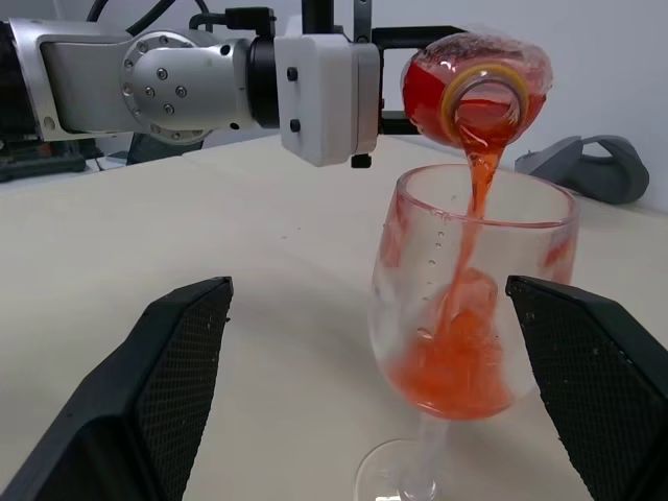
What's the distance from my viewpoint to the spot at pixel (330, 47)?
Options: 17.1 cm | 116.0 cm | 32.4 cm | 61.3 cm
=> 17.1 cm
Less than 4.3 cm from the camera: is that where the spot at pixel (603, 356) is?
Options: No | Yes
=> No
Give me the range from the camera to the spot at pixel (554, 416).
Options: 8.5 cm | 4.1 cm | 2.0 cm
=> 8.5 cm
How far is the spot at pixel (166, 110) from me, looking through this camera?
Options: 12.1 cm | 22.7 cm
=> 22.7 cm
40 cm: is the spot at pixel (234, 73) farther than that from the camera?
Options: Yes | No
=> No
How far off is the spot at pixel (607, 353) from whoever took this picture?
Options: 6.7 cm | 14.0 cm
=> 6.7 cm
